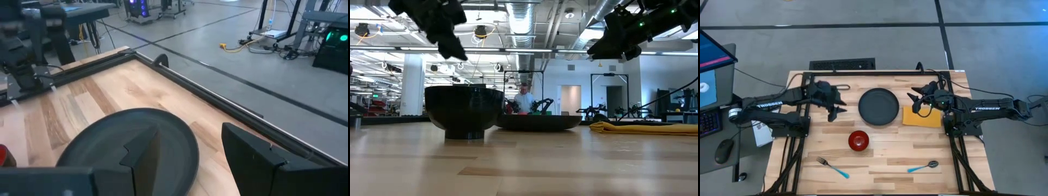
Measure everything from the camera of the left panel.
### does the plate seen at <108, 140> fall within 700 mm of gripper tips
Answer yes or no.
Yes

